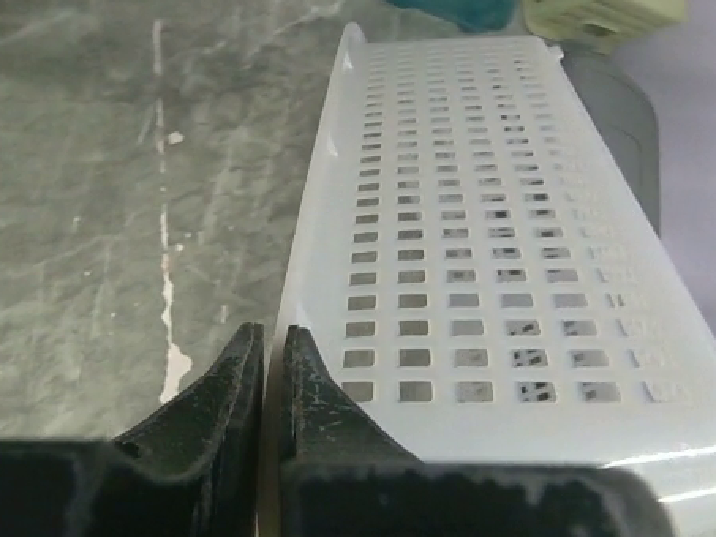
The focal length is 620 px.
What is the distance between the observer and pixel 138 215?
314 mm

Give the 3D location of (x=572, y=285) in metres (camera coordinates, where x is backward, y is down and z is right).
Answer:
(-0.172, 0.004, 0.057)

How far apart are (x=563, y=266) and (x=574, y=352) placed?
3.4cm

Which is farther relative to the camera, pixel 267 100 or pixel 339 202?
pixel 267 100

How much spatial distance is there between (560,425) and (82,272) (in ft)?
0.786

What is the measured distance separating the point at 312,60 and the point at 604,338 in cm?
30.7

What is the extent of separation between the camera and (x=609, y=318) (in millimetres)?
162

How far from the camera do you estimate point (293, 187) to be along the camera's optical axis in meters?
0.393

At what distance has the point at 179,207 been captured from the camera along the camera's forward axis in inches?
13.09

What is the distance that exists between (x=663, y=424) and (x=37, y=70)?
28.6 centimetres

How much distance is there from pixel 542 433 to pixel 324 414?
0.207 ft

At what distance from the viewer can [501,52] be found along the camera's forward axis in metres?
0.327

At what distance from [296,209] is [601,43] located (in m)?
0.490

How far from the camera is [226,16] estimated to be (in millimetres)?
357

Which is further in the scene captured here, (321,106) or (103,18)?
(321,106)

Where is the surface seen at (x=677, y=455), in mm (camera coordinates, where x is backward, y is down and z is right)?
(-130, 38, 64)

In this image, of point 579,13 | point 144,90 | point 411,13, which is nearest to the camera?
point 144,90

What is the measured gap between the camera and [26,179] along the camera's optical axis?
0.273 meters

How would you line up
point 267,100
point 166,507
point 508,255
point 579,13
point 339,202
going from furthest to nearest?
1. point 579,13
2. point 267,100
3. point 339,202
4. point 508,255
5. point 166,507

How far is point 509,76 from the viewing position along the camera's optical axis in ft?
0.976

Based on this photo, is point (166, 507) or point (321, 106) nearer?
point (166, 507)

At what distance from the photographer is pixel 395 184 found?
21.5cm

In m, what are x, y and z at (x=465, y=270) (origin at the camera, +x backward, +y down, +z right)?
(-0.177, 0.001, 0.030)
